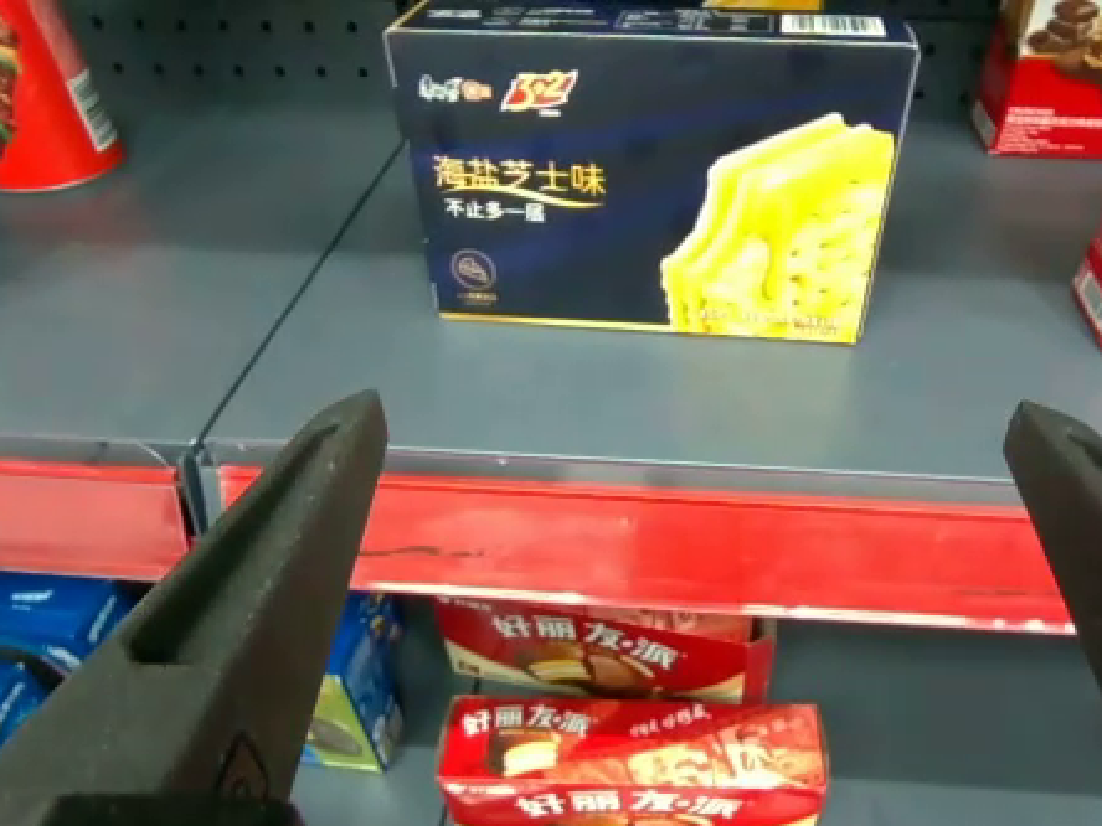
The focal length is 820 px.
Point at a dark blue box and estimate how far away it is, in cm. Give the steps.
Position in the image: (649, 172)
Opposite edges: (411, 149), (891, 177)
Size in pixels = sqrt((891 - 411)**2 + (177 - 149)**2) = 481 px
Real size ~ 15.9 cm
Distance = focal length * real size / size in pixels = 820 * 15.9 / 481 = 27.1 cm
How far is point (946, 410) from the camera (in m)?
0.286
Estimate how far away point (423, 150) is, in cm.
27.0
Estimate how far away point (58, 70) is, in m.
0.382
